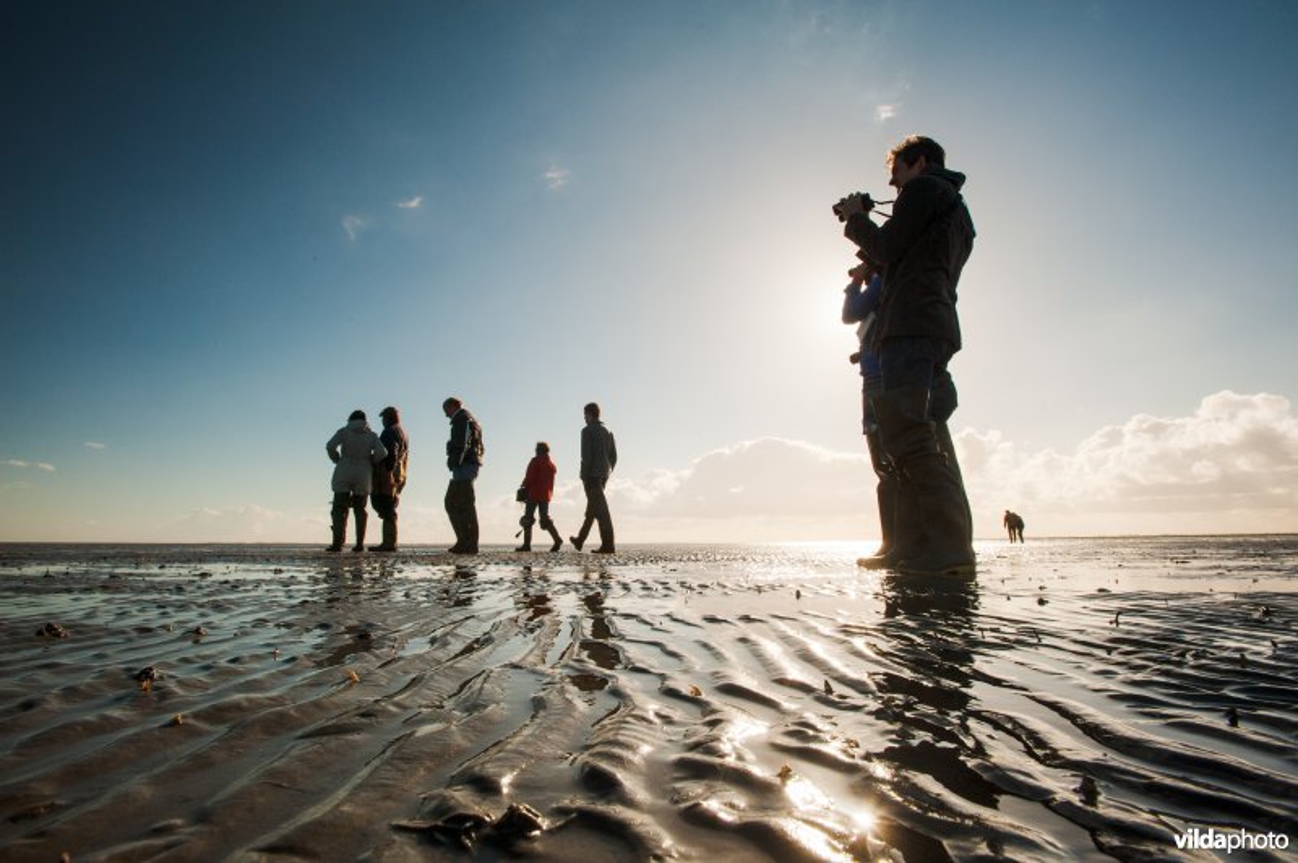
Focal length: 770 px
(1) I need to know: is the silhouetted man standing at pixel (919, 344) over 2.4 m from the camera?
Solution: yes
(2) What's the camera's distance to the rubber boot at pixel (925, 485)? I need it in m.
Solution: I'd say 3.37 m.
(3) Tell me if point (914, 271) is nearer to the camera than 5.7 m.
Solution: yes
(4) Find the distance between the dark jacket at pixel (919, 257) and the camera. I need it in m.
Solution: Its depth is about 3.42 m.
